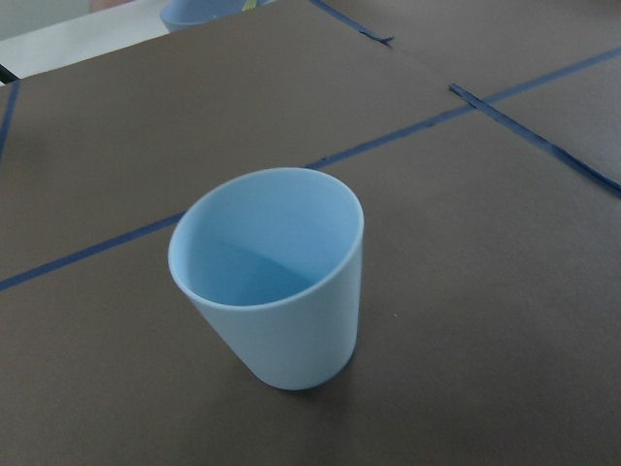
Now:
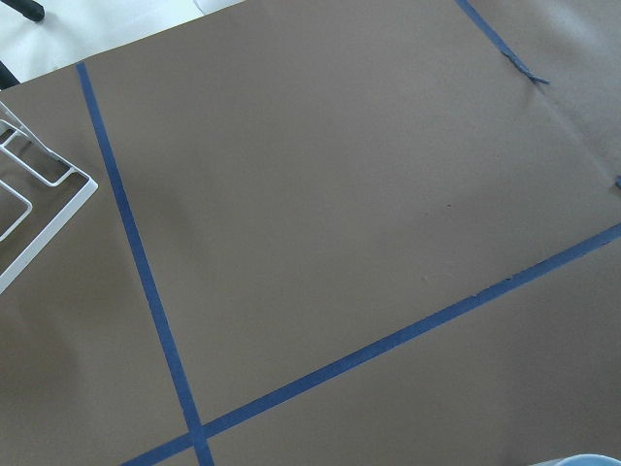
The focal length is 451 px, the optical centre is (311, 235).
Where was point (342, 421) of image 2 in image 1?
[111, 279]
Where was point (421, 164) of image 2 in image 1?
[266, 99]
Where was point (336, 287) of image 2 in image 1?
[153, 182]
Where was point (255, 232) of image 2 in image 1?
[99, 155]
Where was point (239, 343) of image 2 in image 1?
[42, 229]
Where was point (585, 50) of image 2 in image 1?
[435, 20]
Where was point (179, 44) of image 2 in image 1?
[98, 63]
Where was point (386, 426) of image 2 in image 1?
[155, 280]
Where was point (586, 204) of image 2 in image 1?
[417, 103]
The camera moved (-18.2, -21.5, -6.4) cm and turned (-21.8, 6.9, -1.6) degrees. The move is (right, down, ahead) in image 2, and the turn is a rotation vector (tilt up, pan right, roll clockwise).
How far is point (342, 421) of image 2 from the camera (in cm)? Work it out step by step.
Match in image 1: (111, 279)
Lens distortion: small
Without the rotation = (111, 279) rotated by (21.8, -6.9, 1.6) degrees = (33, 93)
Disparity in y = 93 - 421 = -328 px
Pixels from centre = 93 - 235 = -142 px
Depth = (focal length * move down - pixels from centre * move ahead) / disparity = (451 * (-21.5) - (-142) * (-6.4)) / (-328) = (-9696.5 - 908.8) / (-328) = -10605.3 / (-328) = 32.3 cm
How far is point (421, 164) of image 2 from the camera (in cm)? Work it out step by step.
Match in image 1: (266, 99)
Lens distortion: small
Without the rotation = (266, 99) rotated by (21.8, -6.9, 1.6) degrees = (200, -134)
Disparity in y = -134 - 164 = -298 px
Pixels from centre = -134 - 235 = -369 px
Depth = (focal length * move down - pixels from centre * move ahead) / disparity = (451 * (-21.5) - (-369) * (-6.4)) / (-298) = (-9696.5 - 2361.6) / (-298) = -12058.1 / (-298) = 40.5 cm
